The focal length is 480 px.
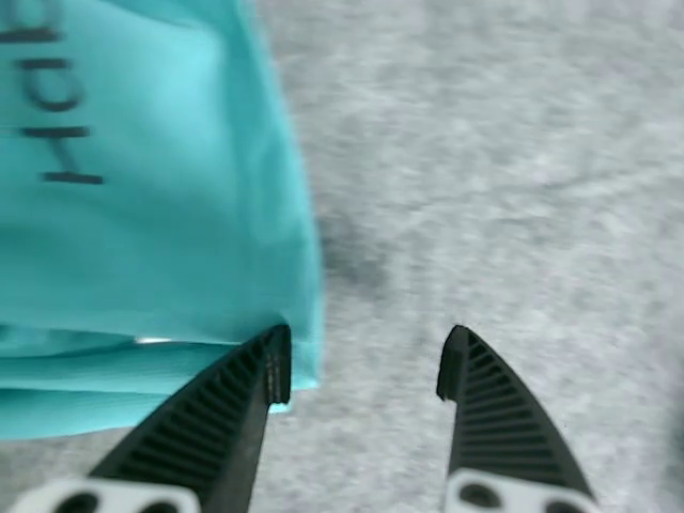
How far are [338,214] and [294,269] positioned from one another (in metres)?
0.022

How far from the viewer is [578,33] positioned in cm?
13.6

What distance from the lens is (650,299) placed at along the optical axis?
153 millimetres

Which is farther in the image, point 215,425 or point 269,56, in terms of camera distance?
point 269,56

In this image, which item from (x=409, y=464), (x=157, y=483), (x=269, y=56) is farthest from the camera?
(x=409, y=464)

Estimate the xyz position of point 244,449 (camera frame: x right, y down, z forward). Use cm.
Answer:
(-1.8, 3.9, 9.6)

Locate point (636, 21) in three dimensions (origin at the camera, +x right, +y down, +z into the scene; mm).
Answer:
(85, -65, 136)

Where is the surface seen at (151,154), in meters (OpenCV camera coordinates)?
(-0.049, -0.026, 0.130)

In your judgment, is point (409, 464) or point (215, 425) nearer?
point (215, 425)

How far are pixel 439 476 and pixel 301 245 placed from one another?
3.75 inches

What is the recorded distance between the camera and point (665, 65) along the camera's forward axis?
0.138m

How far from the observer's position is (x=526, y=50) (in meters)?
0.137

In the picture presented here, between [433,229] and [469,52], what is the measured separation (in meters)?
0.051

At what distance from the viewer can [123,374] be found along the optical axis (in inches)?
5.29

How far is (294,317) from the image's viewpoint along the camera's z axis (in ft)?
0.462

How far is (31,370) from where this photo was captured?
135mm

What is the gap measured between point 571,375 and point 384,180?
88 millimetres

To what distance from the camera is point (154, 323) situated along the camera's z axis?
13.5cm

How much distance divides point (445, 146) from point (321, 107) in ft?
0.125

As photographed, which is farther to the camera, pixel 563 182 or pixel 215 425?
pixel 563 182

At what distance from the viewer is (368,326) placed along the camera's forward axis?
155 mm

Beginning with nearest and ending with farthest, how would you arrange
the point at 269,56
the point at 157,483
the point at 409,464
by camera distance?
the point at 157,483
the point at 269,56
the point at 409,464

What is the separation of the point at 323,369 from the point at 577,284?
84 mm
